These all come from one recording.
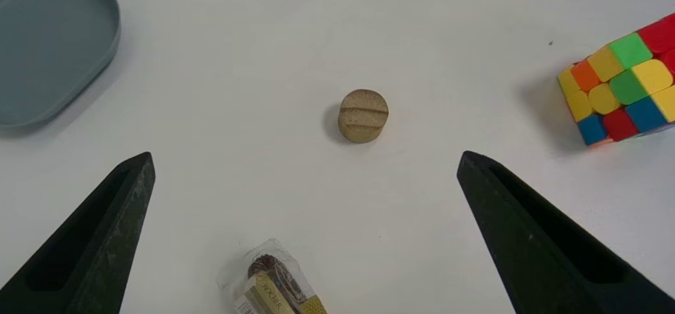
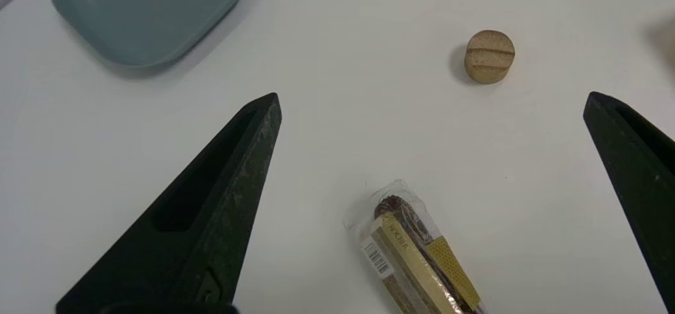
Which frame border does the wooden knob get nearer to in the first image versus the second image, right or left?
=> left
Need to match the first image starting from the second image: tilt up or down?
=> up
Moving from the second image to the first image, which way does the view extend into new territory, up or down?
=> up
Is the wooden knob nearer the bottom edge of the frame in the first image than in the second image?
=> yes
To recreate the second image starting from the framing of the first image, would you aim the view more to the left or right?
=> left
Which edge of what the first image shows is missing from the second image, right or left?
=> right
